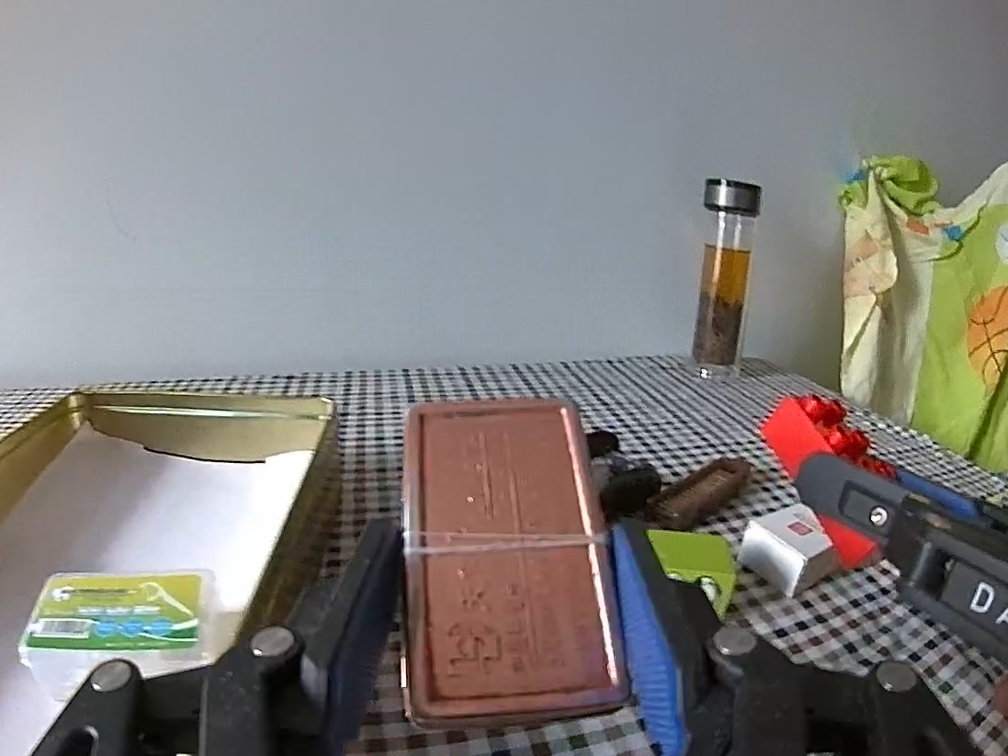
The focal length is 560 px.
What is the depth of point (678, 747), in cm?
6.3
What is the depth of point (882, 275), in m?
0.61
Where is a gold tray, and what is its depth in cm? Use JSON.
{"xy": [236, 429], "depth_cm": 31.0}
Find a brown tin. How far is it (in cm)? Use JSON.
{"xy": [512, 637], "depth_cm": 9.8}
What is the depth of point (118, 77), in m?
0.37
